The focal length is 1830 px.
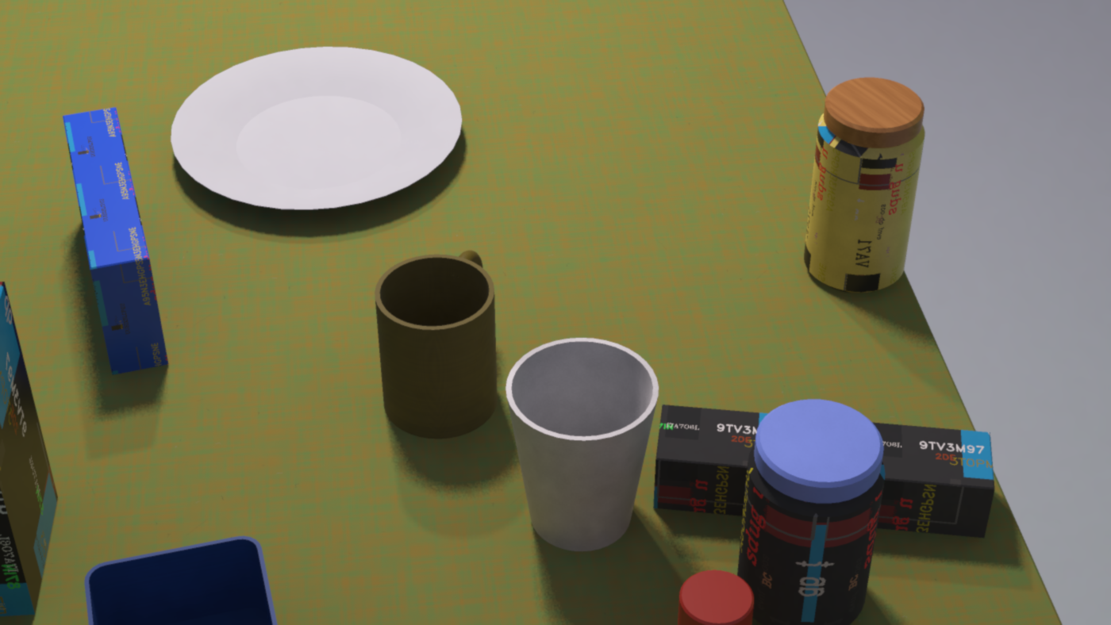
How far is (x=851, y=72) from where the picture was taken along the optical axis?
280.6cm

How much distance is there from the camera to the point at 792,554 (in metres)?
0.936

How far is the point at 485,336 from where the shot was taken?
1.070m

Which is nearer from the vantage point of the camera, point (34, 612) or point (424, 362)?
point (34, 612)

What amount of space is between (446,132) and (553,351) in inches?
13.64

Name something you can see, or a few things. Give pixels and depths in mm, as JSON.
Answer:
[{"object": "box", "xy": [115, 242], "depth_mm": 1108}, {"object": "plate", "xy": [316, 128], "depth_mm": 1347}]

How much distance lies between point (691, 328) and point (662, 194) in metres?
0.146

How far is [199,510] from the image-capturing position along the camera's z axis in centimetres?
105.5

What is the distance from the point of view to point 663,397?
1.128m

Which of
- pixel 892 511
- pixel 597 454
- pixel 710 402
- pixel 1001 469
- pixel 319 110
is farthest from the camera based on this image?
pixel 1001 469

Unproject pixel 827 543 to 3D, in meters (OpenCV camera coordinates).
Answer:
(0.138, 0.117, 0.928)

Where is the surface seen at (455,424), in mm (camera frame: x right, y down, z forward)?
(-60, 67, 1095)

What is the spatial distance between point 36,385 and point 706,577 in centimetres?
46.2

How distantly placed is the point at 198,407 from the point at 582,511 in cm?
26.7

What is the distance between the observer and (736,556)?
3.370ft

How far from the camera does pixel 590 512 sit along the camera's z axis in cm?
100.4

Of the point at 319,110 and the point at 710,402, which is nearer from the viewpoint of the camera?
the point at 710,402

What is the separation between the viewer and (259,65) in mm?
1388
